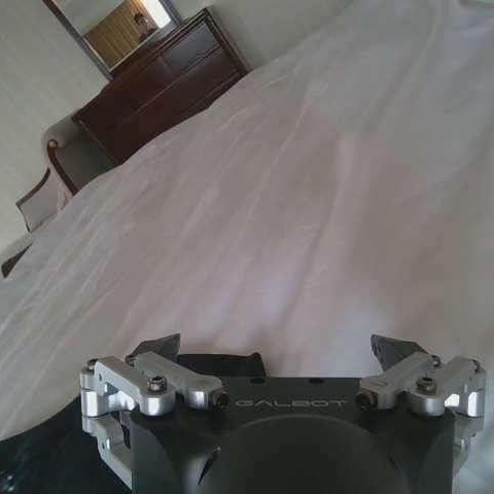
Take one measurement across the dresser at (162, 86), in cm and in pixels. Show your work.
Physical span ≈ 113.9 cm
Edges: (91, 136), (227, 42)
Apparent span = √((227 − 91)² + (136 − 42)²) = 165 px
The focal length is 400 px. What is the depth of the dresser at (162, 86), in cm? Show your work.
Depth = focal length × physical span / apparent span = 400 × 113.9 / 165 = 276.1 cm
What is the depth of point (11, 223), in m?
3.686
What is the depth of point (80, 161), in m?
2.816
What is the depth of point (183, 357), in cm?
31.6
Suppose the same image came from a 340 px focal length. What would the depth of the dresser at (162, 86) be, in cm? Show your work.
Depth = focal length × physical span / apparent span = 340 × 113.9 / 165 = 234.7 cm
